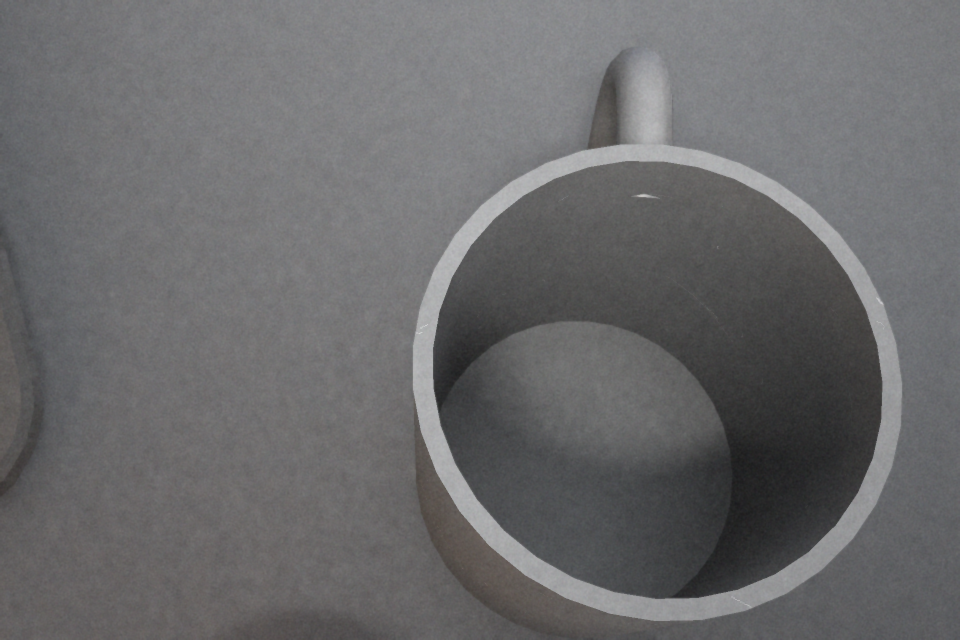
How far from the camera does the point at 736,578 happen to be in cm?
18.3

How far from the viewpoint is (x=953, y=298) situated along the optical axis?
0.863 feet

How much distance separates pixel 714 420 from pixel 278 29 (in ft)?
0.479

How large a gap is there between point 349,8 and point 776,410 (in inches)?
5.92

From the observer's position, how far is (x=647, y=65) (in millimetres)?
193

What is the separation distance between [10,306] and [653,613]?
0.164 m

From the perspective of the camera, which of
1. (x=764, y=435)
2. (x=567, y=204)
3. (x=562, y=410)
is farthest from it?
(x=562, y=410)

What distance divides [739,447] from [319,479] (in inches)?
3.67

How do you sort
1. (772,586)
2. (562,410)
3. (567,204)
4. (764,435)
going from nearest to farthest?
(772,586)
(567,204)
(764,435)
(562,410)

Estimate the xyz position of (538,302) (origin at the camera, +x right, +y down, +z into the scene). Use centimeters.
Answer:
(1.3, -0.4, 23.4)

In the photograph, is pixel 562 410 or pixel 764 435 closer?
pixel 764 435

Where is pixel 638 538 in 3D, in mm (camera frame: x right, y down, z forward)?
(35, 48, 237)

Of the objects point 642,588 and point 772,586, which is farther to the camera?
point 642,588

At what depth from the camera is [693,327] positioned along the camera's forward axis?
230 mm

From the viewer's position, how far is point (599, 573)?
0.235 metres

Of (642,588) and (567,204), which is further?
(642,588)

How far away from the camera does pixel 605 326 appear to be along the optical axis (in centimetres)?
25.2

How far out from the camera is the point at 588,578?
234 mm

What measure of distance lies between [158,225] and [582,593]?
0.502 feet

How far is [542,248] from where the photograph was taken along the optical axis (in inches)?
7.91

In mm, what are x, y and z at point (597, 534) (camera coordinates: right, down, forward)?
(26, 47, 237)

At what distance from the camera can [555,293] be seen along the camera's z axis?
231mm

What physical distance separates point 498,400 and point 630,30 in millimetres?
106
